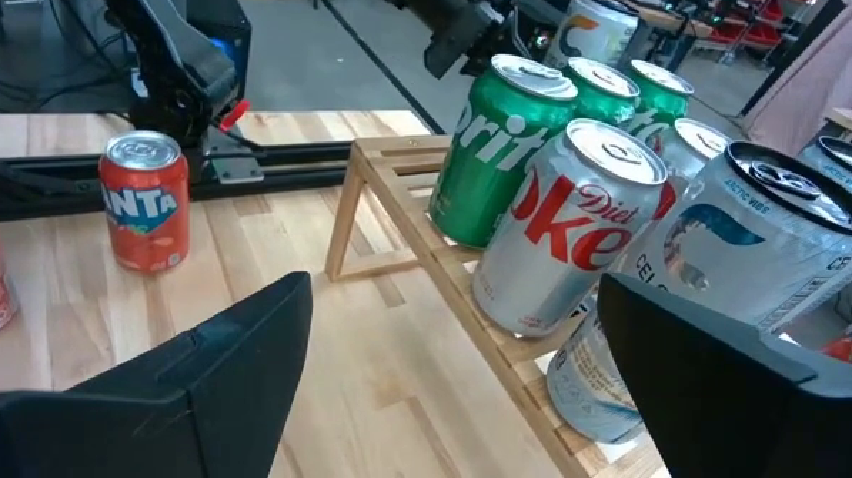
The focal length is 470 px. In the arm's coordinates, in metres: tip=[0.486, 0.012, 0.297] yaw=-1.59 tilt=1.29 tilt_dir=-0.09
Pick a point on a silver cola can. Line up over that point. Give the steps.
Silver cola can: pixel (570, 229)
Spot straight below the gripper: below the image
Error right in the image ≈ 0.073 m
Error up in the image ≈ 0.099 m
Image right, in the arm's axes = (cos(yaw), sin(yaw)) = (cos(-1.59), sin(-1.59)) = (-0.019, -1.000)
Image up, in the arm's axes = (-sin(yaw), cos(yaw)) = (1.000, -0.019)
Move = error right × image right + error up × image up = 0.073 × (-0.019, -1.000) + 0.099 × (1.000, -0.019) = (0.098, -0.075) m
New position = tip + move = (0.486, 0.012) + (0.098, -0.075) = (0.584, -0.063) m
Distance to move = √(0.098² + (-0.075)²) = 0.123 m
Lined up before the move (within 0.02 m)? 0.123 ≥ 0.02, so no
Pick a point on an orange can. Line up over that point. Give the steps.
Orange can: pixel (146, 201)
Spot straight below the gripper: below the image
Error right in the image ≈ -0.196 m
Error up in the image ≈ 0.228 m
Image right, in the arm's axes = (cos(yaw), sin(yaw)) = (cos(-1.59), sin(-1.59)) = (-0.019, -1.000)
Image up, in the arm's axes = (-sin(yaw), cos(yaw)) = (1.000, -0.019)
Move = error right × image right + error up × image up = -0.196 × (-0.019, -1.000) + 0.228 × (1.000, -0.019) = (0.232, 0.192) m
New position = tip + move = (0.486, 0.012) + (0.232, 0.192) = (0.718, 0.204) m
Distance to move = √(0.232² + 0.192²) = 0.301 m
Lined up before the move (within 0.02 m)? 0.301 ≥ 0.02, so no
